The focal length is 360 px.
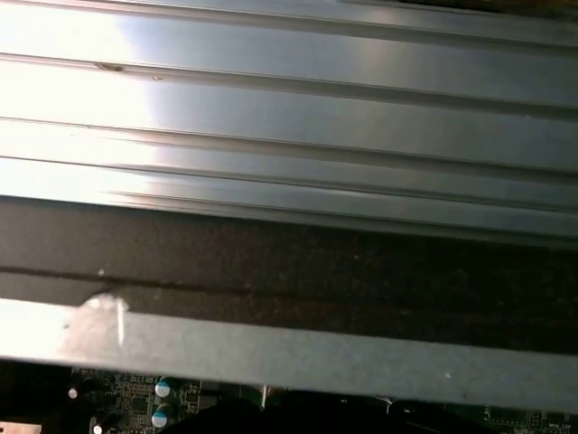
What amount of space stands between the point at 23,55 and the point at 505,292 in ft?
0.92

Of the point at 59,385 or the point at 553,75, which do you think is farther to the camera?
the point at 553,75

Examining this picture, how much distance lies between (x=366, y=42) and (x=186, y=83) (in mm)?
114

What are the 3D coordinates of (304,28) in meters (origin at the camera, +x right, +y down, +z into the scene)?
(0.010, -0.120, 0.220)

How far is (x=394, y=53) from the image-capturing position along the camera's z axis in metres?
0.22

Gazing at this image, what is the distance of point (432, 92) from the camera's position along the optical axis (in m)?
0.22

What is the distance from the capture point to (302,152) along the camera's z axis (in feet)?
0.73

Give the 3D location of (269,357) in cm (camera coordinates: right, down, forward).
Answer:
(-0.2, 1.5, 4.0)

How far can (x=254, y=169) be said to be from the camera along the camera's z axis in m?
0.22

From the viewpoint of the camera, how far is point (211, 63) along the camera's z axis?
0.22 meters

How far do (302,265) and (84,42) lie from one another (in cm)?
24.8

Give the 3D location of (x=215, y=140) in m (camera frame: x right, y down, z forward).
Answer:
(-0.046, -0.050, 0.221)

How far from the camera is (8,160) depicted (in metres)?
0.22

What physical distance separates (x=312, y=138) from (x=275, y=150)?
2.3 cm

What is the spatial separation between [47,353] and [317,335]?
0.101 ft

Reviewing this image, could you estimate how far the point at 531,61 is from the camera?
0.22 m

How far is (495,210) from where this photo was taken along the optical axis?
8.56 inches

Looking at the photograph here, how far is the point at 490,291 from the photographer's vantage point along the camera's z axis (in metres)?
0.04

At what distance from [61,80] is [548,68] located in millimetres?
302

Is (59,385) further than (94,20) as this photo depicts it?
No
